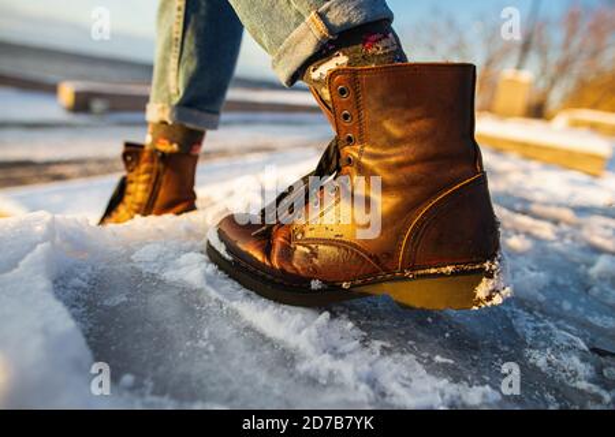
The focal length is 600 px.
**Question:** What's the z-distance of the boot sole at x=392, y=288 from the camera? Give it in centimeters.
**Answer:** 65.8 centimeters

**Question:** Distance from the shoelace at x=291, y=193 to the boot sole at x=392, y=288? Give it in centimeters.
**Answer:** 17.2 centimeters

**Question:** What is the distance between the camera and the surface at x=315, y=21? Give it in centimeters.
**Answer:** 61.4 centimeters

